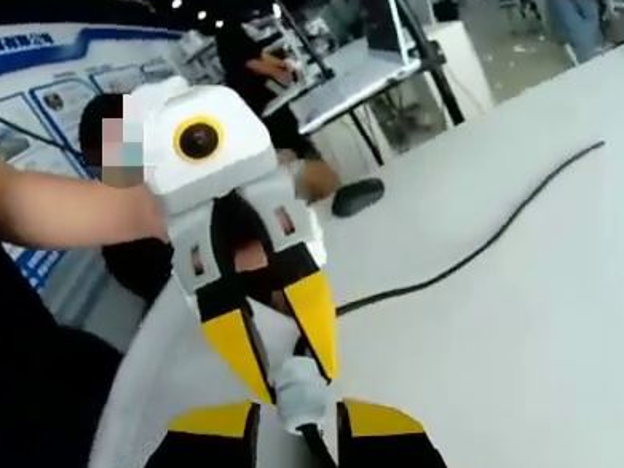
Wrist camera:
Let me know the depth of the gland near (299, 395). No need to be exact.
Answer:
Approximately 11 cm.
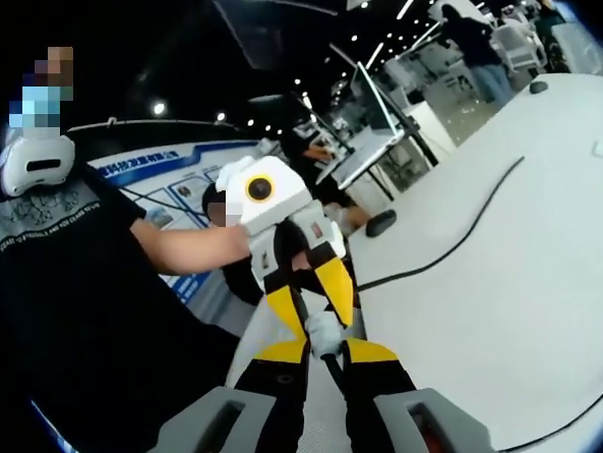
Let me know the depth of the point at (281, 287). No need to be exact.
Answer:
Approximately 17 cm.
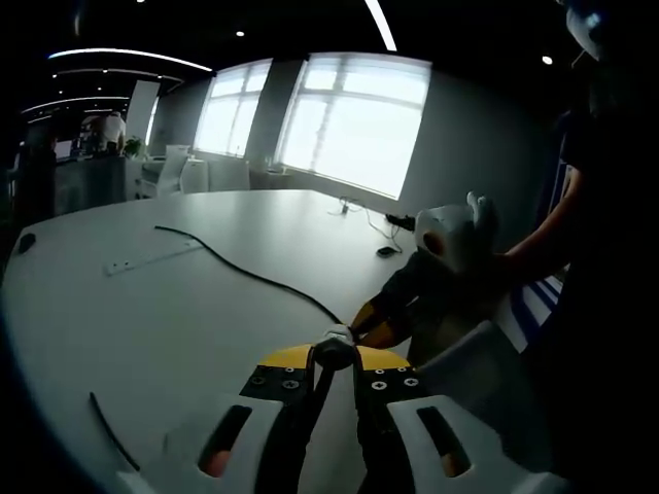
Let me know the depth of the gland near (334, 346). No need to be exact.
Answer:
Approximately 10 cm.
